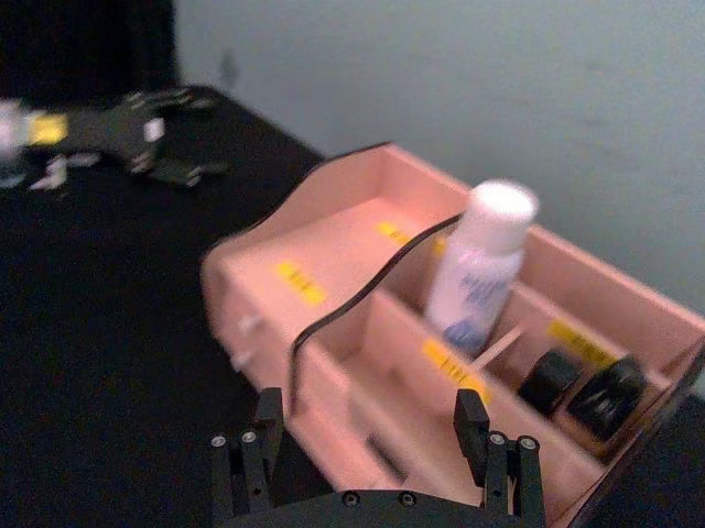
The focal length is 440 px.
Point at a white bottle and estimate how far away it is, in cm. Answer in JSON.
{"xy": [480, 263], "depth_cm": 23.4}
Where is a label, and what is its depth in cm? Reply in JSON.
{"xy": [288, 270], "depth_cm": 32.8}
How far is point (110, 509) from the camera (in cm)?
26.4
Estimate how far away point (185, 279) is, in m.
0.424
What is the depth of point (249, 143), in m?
0.665
